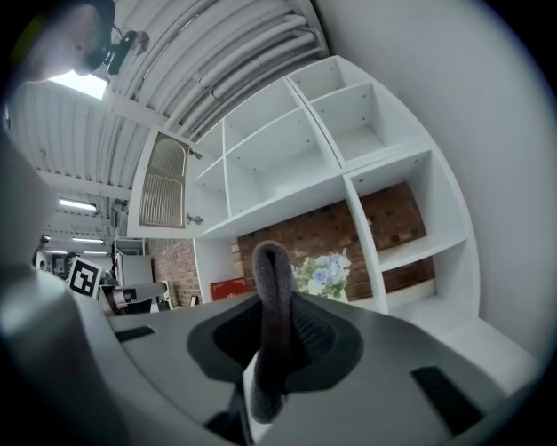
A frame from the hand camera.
Question: Guess how far the point at (279,110) is from the lens. I need it in centimetres.
Answer: 66.7 centimetres.

Question: What's the 3D distance the point at (382,240) to the point at (385,137), in centimetres?
Answer: 45.0 centimetres.

Question: Camera distance of the point at (181,229), in centimetres?
Answer: 55.6 centimetres.

Question: What's the distance to the point at (385,137) from the camera position, in centimetres?
Answer: 42.0 centimetres.

Question: Estimate how far from the lens the point at (300,266) is. I need it in centimetres.
Answer: 66.0 centimetres.

Question: The point at (280,329) is how far from the camera, in centimetres?
Answer: 9.0 centimetres.

Question: Which would the camera see as farther away: the point at (382,240) or the point at (361,178)?
Answer: The point at (382,240).

